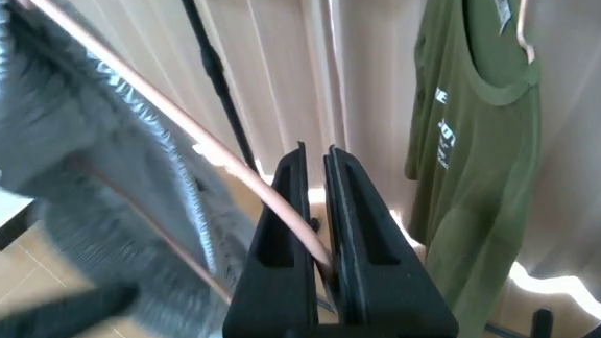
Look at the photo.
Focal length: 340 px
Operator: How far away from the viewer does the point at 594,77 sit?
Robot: About 591 millimeters.
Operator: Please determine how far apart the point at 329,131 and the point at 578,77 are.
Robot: About 568 millimeters.
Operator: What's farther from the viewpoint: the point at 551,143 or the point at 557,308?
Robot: The point at 557,308.
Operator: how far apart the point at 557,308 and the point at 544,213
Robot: About 264 millimeters.
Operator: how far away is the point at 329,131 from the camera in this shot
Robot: About 999 millimeters.
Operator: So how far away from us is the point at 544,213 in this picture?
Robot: About 854 millimeters.
